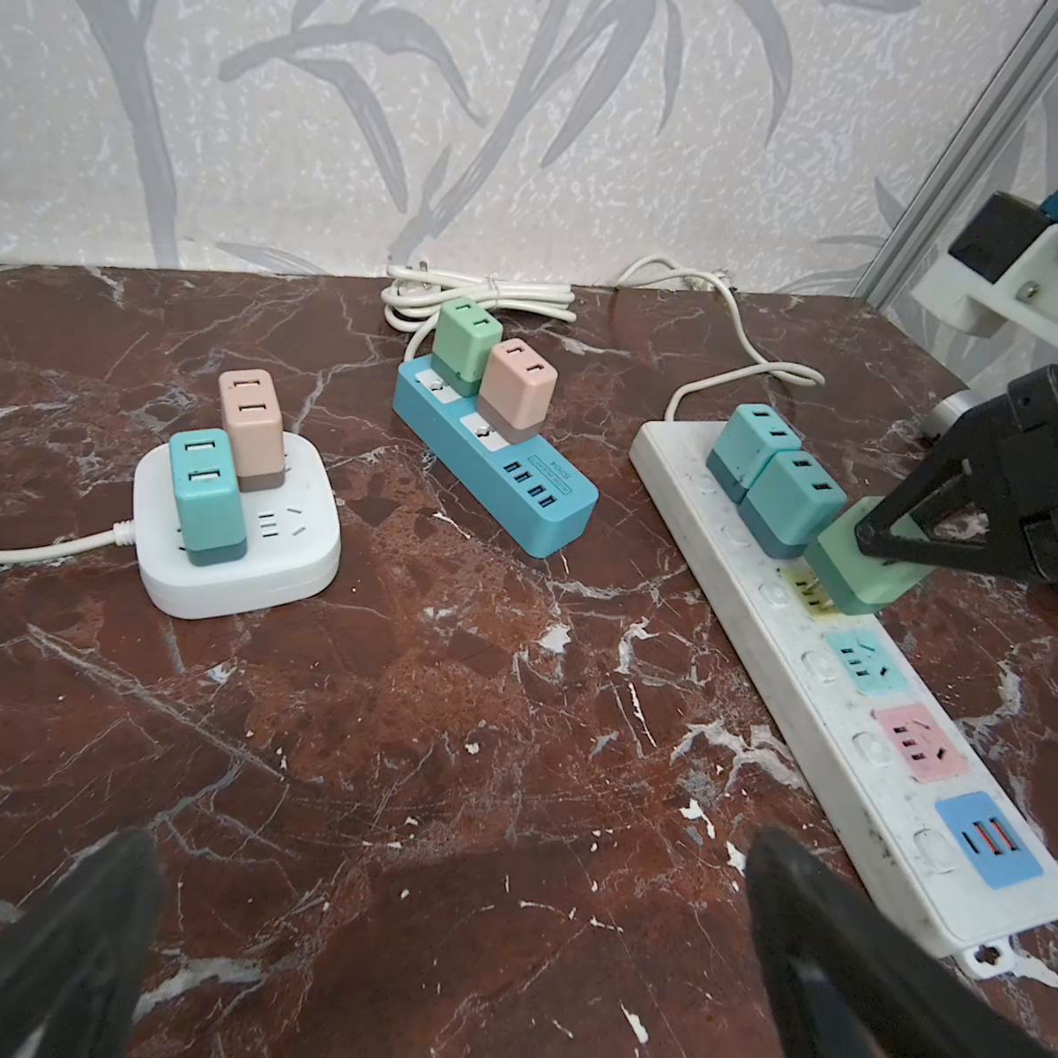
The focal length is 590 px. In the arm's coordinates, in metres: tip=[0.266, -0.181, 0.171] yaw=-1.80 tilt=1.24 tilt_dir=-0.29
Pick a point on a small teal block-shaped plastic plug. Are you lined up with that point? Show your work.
Small teal block-shaped plastic plug: pixel (204, 475)
Where the gripper would land, going straight down: (358, 1020)
Offset right in the image ≈ -0.090 m
Offset up in the image ≈ 0.167 m
Image right, in the arm's axes = (cos(yaw), sin(yaw)) = (cos(-1.80), sin(-1.80)) = (-0.227, -0.974)
Image up, in the arm's axes = (-sin(yaw), cos(yaw)) = (0.974, -0.227)
Move = offset right · image right + offset up · image up = -0.090 · (-0.227, -0.974) + 0.167 · (0.974, -0.227) = (0.183, 0.050) m
Target = tip + move = (0.266, -0.181) + (0.183, 0.050) = (0.449, -0.131) m
Length of the move = √(0.183² + 0.050²) = 0.190 m
Lined up (within 0.02 m)? 0.190 ≥ 0.02, so no
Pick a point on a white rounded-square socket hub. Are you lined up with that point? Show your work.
White rounded-square socket hub: pixel (287, 567)
Where the gripper would land, going straight down: (358, 1020)
Offset right in the image ≈ -0.054 m
Offset up in the image ≈ 0.162 m
Image right, in the arm's axes = (cos(yaw), sin(yaw)) = (cos(-1.80), sin(-1.80)) = (-0.227, -0.974)
Image up, in the arm's axes = (-sin(yaw), cos(yaw)) = (0.974, -0.227)
Move = offset right · image right + offset up · image up = -0.054 · (-0.227, -0.974) + 0.162 · (0.974, -0.227) = (0.170, 0.016) m
Target = tip + move = (0.266, -0.181) + (0.170, 0.016) = (0.436, -0.165) m
Length of the move = √(0.170² + 0.016²) = 0.171 m
Lined up (within 0.02 m)? 0.171 ≥ 0.02, so no
